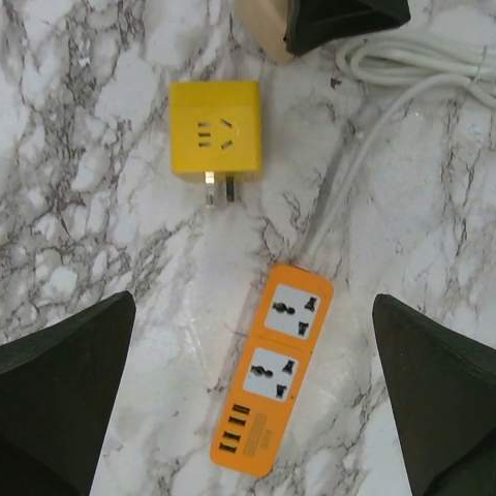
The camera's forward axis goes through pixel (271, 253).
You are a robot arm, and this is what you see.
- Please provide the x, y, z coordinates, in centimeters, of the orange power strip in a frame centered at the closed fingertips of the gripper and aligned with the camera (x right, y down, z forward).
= (2.5, 1.6, 14.8)
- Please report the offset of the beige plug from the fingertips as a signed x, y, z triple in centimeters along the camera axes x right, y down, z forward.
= (0.2, -16.5, 10.2)
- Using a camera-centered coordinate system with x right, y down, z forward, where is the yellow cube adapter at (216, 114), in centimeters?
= (-3.5, -8.9, 26.0)
